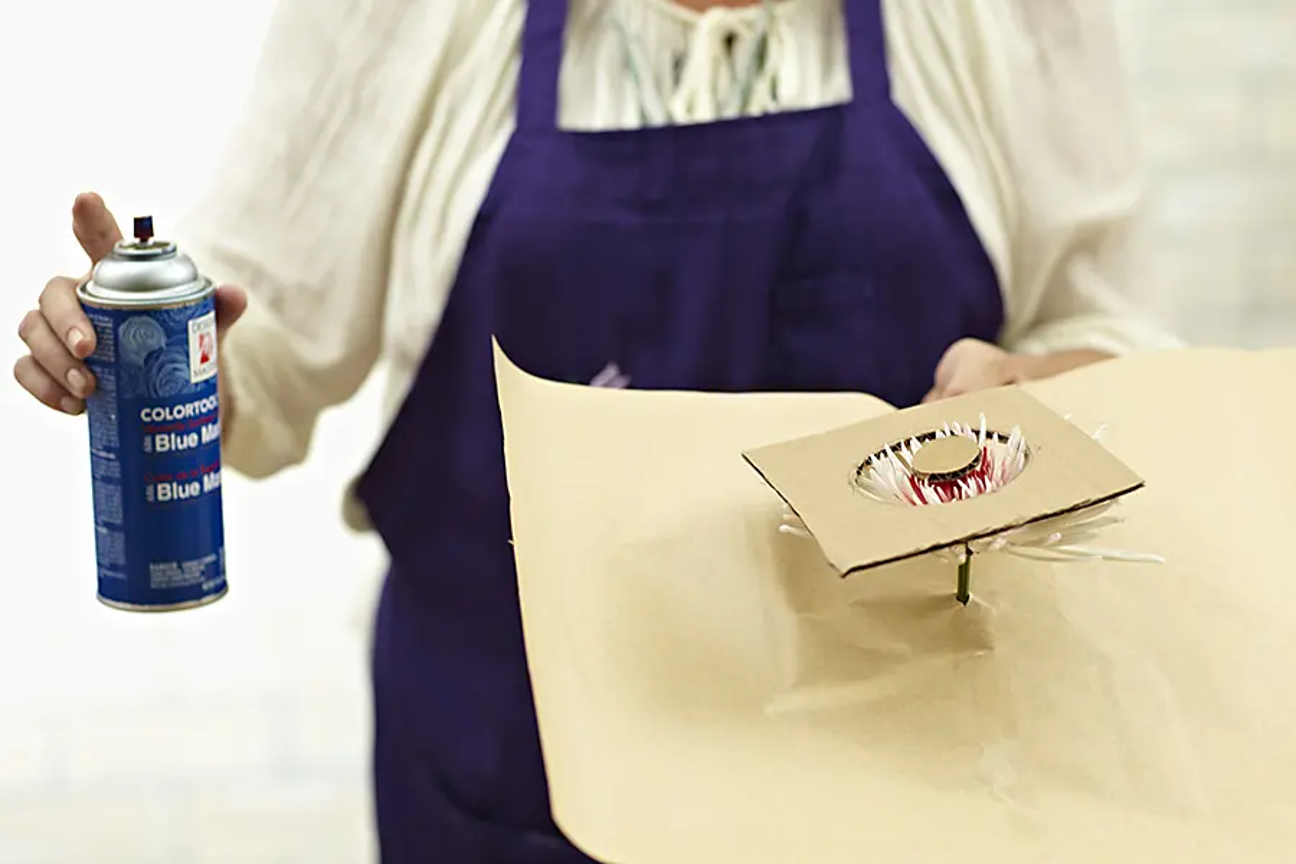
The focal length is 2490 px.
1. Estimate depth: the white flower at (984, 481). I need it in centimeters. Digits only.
111.1
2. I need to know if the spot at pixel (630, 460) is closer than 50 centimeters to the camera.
No
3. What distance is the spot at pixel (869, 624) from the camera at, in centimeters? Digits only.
110.3
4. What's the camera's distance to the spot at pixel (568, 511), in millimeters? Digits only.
1134
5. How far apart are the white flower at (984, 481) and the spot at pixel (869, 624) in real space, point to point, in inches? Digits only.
3.2
